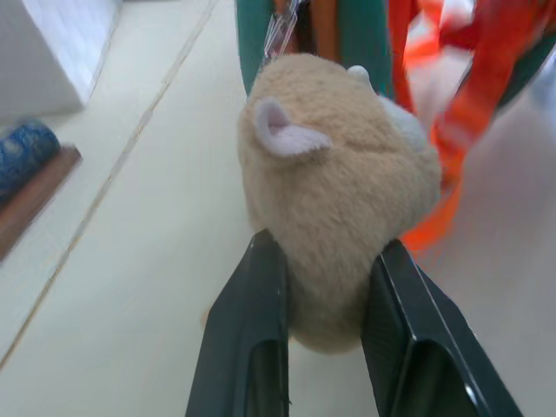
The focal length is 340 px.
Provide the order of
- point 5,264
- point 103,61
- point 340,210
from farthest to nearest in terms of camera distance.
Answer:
point 103,61 > point 5,264 > point 340,210

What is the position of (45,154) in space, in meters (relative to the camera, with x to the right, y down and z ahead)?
(-0.209, -0.050, 0.305)

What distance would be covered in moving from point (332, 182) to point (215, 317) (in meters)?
0.035

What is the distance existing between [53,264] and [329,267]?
266 millimetres

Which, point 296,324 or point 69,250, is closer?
point 296,324

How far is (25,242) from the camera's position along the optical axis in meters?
0.278

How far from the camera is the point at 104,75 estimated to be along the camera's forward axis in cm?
41.1

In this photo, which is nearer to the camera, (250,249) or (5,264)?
(250,249)

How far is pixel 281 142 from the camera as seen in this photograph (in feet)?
0.234

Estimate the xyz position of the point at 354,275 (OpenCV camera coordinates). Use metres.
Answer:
(0.016, 0.013, 0.070)

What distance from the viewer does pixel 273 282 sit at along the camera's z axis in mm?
62

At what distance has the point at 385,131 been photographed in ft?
0.261

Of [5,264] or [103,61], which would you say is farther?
[103,61]

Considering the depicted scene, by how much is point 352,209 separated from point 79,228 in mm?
280

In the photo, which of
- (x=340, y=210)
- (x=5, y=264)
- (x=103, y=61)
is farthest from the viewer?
(x=103, y=61)

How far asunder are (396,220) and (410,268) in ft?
0.035

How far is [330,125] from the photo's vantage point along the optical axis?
77mm

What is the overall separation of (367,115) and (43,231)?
0.303 meters

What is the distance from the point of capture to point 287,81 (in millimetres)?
88

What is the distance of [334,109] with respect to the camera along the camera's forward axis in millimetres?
80

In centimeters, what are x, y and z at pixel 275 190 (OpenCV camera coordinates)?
(0.0, -0.4, 7.5)

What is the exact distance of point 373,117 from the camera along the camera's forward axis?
3.15 inches
